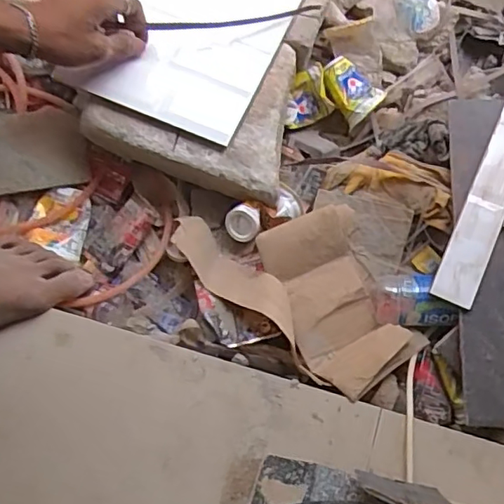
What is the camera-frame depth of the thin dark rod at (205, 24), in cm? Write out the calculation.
Edge pixels: (115, 20), (322, 9)
True size across the view: about 24.8 cm
Size in pixels = sqrt((322 - 115)^2 + (20 - 9)^2) = 207 px
Focal length: about 550 px
Distance from the camera = focal length * true size / size in pixels = 550 * 24.8 / 207 = 65.9 cm
